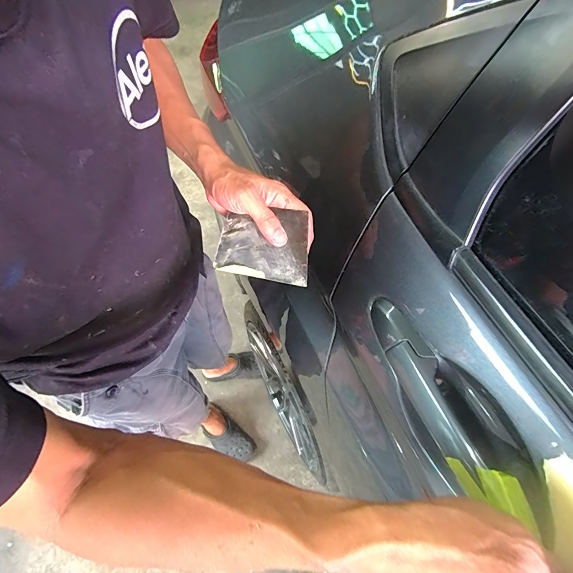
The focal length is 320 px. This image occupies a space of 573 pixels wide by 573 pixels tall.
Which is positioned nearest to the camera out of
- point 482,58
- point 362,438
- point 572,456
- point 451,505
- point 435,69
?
point 451,505

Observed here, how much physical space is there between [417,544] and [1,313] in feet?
0.989

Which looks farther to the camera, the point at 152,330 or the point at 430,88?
the point at 152,330

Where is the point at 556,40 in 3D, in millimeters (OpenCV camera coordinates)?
(196, -178, 229)

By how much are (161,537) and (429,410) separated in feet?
0.834

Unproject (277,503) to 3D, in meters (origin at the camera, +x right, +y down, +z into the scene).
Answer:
(-0.006, 0.150, 0.219)

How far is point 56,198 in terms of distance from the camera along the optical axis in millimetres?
209

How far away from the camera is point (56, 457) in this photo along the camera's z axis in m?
0.209

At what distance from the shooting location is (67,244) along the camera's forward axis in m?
0.234

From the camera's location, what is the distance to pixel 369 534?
0.196m

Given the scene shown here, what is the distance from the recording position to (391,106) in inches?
13.76

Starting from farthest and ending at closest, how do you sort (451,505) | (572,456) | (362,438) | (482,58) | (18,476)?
(362,438), (482,58), (572,456), (451,505), (18,476)

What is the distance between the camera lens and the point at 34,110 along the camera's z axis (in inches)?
7.09

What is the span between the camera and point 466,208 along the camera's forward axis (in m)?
0.299

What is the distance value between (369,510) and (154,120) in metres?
0.357

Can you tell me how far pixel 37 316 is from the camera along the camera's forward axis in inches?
9.28

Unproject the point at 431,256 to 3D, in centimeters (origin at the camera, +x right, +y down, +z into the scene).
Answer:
(15.1, -3.1, 32.8)

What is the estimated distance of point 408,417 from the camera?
0.346 meters

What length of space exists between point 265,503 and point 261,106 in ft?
3.252

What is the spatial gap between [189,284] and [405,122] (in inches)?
14.35

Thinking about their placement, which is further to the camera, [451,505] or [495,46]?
[495,46]

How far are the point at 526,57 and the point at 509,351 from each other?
0.782ft
